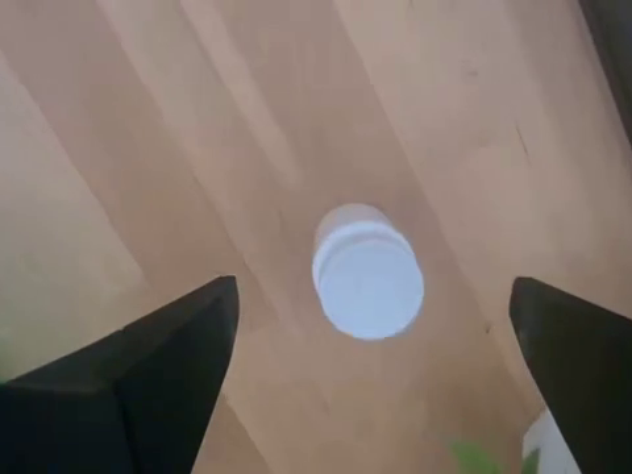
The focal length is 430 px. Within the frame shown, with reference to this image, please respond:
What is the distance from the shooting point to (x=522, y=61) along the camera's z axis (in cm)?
19.8

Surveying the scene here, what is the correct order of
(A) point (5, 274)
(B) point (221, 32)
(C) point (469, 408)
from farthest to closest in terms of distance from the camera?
(C) point (469, 408), (A) point (5, 274), (B) point (221, 32)

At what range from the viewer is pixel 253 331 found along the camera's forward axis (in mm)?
226

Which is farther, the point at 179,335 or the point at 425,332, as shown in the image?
the point at 425,332

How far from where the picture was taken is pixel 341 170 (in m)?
0.209

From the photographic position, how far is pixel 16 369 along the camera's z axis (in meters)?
0.229

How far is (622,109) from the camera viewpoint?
0.660 ft

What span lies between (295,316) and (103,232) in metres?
0.105

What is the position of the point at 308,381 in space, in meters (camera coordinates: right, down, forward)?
(-0.004, 0.079, 0.233)

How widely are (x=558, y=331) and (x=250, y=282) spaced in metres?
0.159

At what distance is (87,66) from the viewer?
7.77 inches

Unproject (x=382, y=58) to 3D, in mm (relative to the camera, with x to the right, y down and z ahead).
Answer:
(31, -83, 198)

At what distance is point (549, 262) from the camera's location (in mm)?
220

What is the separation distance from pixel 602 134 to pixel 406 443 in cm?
19.5

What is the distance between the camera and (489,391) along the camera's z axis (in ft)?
0.775

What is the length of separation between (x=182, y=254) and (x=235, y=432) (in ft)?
0.345

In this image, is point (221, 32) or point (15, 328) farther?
point (15, 328)
